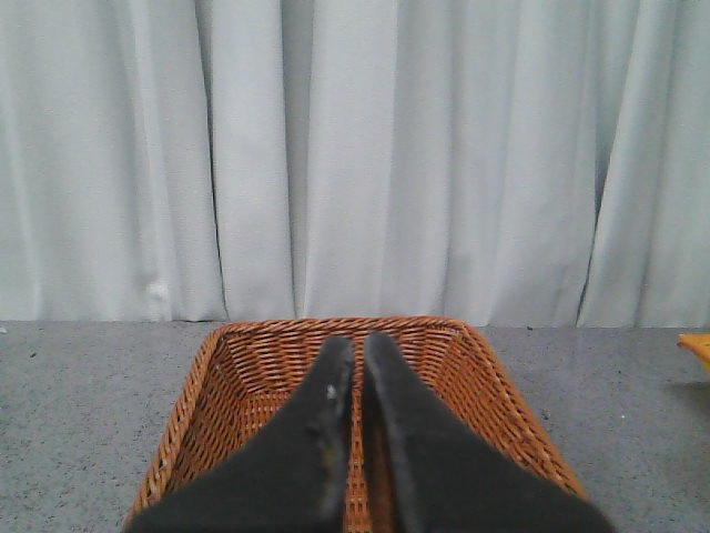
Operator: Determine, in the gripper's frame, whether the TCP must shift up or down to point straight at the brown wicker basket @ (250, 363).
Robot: Down.
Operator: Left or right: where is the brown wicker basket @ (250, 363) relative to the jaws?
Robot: Left.
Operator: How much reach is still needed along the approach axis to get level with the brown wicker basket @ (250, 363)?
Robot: 329 millimetres.
